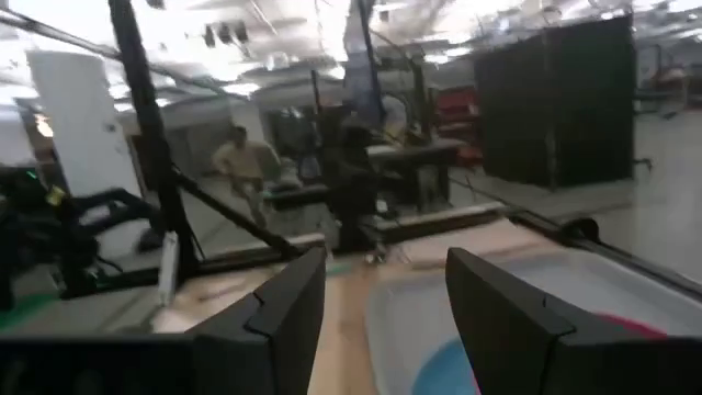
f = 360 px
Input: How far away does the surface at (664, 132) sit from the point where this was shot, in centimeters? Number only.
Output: 375.1
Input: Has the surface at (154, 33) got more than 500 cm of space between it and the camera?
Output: no
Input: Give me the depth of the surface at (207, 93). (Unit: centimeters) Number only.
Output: 391.5
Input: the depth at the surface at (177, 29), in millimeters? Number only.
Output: 3790
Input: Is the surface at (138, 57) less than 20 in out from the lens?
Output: no
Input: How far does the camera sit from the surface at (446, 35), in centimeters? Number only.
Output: 385.8
